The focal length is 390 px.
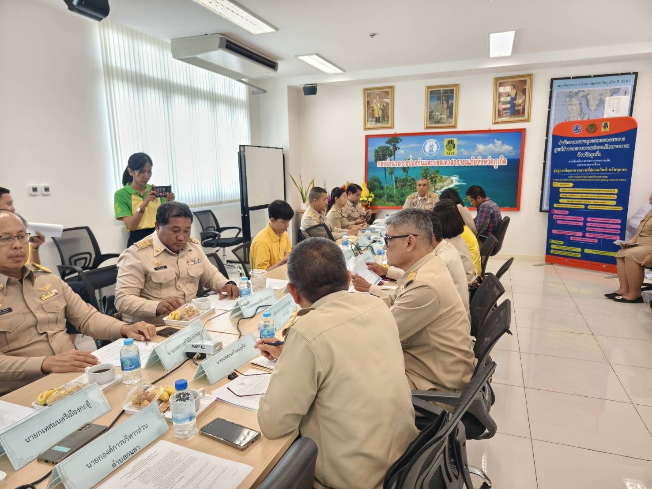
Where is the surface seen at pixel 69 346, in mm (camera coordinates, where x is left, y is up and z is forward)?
(1319, -523, 2023)

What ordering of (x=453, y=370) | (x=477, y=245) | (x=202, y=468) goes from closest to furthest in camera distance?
(x=202, y=468) → (x=453, y=370) → (x=477, y=245)

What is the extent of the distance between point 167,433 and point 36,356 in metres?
0.99

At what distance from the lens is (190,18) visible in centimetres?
443

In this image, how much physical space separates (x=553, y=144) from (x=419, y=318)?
5.98 metres

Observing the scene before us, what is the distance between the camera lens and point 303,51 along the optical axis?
18.8ft

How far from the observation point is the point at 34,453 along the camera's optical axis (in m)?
1.15

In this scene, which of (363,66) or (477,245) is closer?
(477,245)

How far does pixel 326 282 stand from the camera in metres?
1.34

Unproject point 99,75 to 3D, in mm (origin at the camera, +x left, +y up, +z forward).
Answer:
(2600, 1948, 4527)

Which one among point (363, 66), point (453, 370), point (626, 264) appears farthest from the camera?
point (363, 66)

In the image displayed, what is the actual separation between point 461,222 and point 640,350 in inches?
79.8

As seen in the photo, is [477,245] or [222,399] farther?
[477,245]

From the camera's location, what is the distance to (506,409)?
2.66 meters

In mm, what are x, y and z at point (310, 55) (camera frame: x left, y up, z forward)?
(238, 2827, 5895)

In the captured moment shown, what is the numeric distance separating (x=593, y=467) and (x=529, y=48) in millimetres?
5726

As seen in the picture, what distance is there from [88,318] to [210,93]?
5.25 meters

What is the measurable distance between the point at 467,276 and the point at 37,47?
4.65 meters

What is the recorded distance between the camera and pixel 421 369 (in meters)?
1.89

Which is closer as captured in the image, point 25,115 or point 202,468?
point 202,468

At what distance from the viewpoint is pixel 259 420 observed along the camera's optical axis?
3.93 feet

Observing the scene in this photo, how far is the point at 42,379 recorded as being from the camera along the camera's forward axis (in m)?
1.57

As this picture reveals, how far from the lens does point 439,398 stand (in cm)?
164
